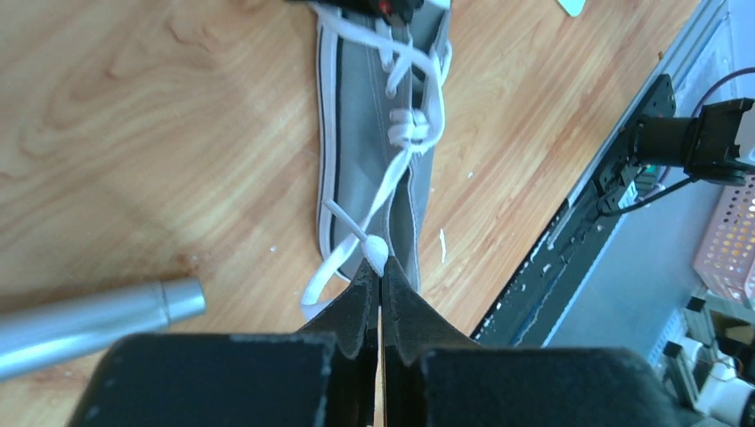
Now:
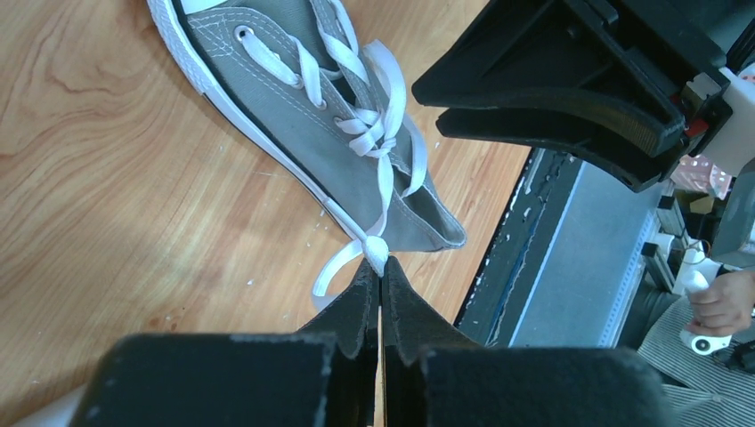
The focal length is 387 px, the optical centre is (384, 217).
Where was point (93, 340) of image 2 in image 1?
[127, 255]
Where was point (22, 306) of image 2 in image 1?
[83, 204]
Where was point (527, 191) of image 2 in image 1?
[550, 247]
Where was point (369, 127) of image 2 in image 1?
[414, 124]
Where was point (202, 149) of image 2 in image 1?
[265, 116]
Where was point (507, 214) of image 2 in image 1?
[526, 264]
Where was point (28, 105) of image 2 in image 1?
[145, 42]
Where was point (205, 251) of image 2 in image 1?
[242, 206]
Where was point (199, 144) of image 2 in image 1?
[264, 112]
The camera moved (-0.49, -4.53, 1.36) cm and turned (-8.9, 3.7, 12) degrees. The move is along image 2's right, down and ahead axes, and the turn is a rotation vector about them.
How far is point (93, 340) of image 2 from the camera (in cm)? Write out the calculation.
Match in image 1: (127, 255)
Lens distortion: small
Corrected for the turn = (127, 255) rotated by (8.9, -3.7, -12) degrees = (101, 252)
Disparity in y = 252 - 340 = -88 px
Pixels from centre = 252 - 217 = 35 px
Depth = (focal length · move down - pixels from centre · move ahead) / disparity = (387 · (-4.53) - 35 · 1.36) / (-88) = (-1753.11 - 47.6) / (-88) = -1800.71 / (-88) = 20.5 cm
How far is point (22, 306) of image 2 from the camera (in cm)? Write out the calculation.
Match in image 1: (83, 204)
Lens distortion: small
Corrected for the turn = (83, 204) rotated by (8.9, -3.7, -12) degrees = (37, 211)
Disparity in y = 211 - 306 = -95 px
Pixels from centre = 211 - 217 = -6 px
Depth = (focal length · move down - pixels from centre · move ahead) / disparity = (387 · (-4.53) - (-6) · 1.36) / (-95) = (-1753.11 - (-8.16)) / (-95) = -1744.95 / (-95) = 18.4 cm
